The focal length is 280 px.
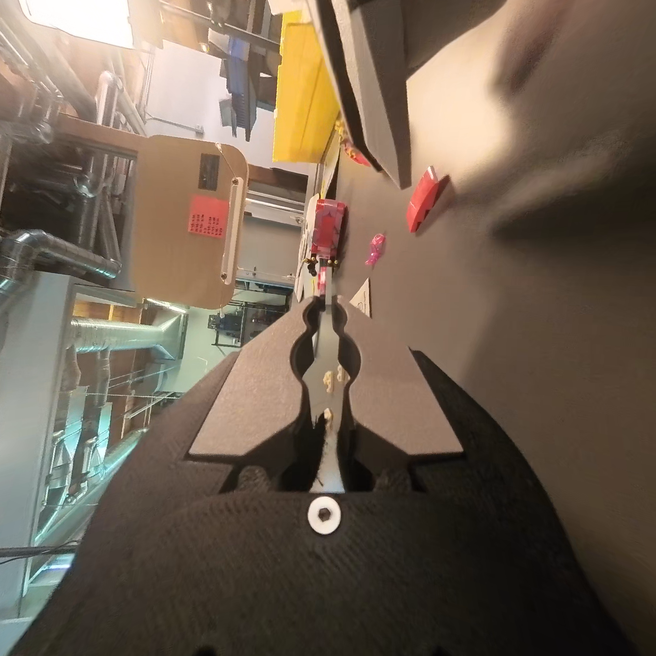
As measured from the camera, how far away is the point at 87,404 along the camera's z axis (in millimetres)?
3751

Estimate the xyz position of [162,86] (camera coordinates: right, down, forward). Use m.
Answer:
(-2.678, -3.910, 4.452)

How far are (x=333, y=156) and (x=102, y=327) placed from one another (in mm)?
4626

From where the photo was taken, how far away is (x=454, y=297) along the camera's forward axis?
0.130m

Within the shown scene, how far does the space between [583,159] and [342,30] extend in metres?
0.091

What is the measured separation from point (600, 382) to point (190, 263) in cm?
65.8

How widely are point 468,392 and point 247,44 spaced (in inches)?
102.02

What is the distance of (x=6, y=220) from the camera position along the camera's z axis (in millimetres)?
2582

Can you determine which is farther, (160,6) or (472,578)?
(160,6)

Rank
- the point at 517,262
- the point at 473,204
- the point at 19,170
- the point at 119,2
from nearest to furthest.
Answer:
1. the point at 517,262
2. the point at 473,204
3. the point at 119,2
4. the point at 19,170

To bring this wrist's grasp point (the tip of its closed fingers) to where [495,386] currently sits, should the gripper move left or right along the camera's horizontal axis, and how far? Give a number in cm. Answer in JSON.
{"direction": "right", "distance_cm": 6.2}

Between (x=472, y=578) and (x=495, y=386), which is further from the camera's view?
(x=495, y=386)

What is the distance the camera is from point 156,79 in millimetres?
4430

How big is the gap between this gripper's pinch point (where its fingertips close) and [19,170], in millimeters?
4082

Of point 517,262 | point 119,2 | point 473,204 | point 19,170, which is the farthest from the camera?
point 19,170

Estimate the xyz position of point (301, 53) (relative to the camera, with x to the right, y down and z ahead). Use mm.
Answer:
(-35, -360, 361)

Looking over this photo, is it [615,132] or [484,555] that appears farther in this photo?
[615,132]

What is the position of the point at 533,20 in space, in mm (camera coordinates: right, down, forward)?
(80, -120, 108)

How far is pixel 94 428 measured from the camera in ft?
12.455

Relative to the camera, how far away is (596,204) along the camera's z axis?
0.078m

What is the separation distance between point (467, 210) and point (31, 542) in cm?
399.4

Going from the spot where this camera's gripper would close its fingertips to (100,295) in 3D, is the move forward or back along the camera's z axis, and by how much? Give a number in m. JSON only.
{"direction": "forward", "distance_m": 2.813}

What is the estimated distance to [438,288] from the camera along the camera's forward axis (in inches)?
5.63

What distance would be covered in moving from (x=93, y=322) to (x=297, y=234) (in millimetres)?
3078

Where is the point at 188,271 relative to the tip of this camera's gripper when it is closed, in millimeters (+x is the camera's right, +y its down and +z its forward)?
(-302, -107, 444)

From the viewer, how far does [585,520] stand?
0.234 feet

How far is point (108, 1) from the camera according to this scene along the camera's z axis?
0.686m
